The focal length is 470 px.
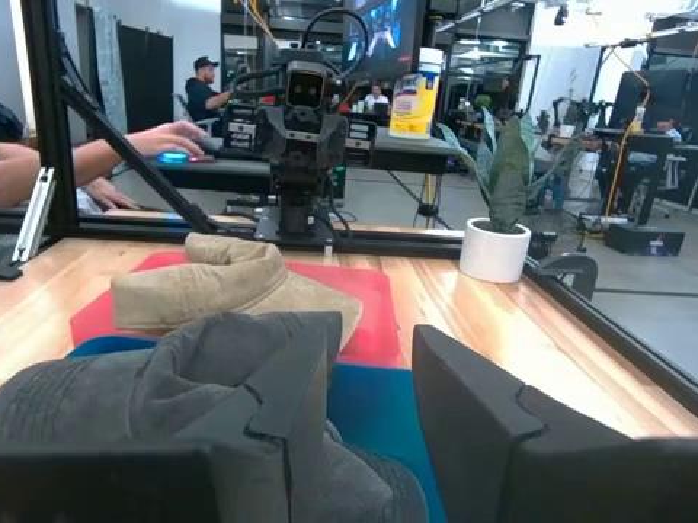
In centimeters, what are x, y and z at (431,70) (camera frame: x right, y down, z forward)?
(19.9, -46.7, 116.3)

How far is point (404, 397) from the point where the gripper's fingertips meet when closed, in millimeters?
241

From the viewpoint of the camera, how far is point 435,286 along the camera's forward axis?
0.675 m

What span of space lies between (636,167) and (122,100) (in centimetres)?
581.3

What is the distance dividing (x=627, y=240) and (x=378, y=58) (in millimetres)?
3907

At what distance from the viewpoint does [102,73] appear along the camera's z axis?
5510mm

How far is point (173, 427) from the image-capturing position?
0.178m

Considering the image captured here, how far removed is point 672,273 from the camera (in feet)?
12.279

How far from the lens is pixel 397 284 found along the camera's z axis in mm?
666

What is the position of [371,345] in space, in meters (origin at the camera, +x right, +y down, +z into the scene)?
(0.017, 0.066, 0.372)

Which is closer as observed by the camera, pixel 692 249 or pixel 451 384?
pixel 451 384

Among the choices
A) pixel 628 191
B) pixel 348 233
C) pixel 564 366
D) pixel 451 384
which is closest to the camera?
pixel 451 384

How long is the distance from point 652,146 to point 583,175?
66.0 centimetres

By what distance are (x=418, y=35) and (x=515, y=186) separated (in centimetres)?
50.5

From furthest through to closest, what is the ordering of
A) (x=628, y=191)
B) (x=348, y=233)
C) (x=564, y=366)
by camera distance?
(x=628, y=191)
(x=348, y=233)
(x=564, y=366)

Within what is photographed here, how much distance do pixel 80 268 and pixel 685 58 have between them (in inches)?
229.26

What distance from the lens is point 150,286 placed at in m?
0.344

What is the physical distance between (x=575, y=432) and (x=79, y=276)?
64.8 centimetres

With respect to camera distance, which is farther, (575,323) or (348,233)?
(348,233)

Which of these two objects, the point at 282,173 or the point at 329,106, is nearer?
the point at 329,106

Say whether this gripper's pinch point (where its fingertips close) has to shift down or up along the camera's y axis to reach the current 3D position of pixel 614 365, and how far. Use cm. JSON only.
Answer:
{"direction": "down", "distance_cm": 9.1}

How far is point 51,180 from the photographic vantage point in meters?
0.686

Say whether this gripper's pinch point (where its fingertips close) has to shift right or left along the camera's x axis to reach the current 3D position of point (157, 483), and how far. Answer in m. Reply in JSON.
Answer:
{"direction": "left", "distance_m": 0.020}

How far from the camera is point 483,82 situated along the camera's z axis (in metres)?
5.112

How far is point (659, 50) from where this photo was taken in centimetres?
475.0

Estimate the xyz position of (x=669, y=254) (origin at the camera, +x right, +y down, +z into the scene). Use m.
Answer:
(2.821, -0.056, 4.255)

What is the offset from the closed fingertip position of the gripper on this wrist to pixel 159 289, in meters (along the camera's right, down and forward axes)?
(-0.147, 0.002, 0.235)
